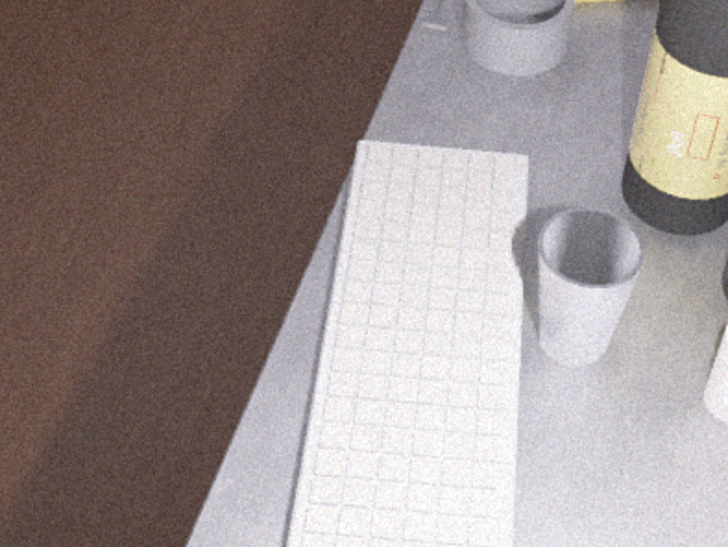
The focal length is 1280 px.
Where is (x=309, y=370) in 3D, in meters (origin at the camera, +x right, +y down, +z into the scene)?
(-0.035, 0.063, 0.855)

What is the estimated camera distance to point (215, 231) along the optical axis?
183.5 centimetres

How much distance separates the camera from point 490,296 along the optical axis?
0.873m

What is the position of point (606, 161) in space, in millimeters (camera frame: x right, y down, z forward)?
(188, -86, 980)

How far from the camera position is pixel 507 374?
835mm

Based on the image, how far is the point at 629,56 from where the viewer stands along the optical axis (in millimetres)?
1060

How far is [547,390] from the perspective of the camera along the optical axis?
2.768 ft

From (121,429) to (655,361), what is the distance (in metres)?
0.922

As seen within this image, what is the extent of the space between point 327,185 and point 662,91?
1075 mm

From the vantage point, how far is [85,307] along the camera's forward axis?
1750mm

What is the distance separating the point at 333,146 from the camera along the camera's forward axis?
194.5cm

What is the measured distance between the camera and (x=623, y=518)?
0.784m

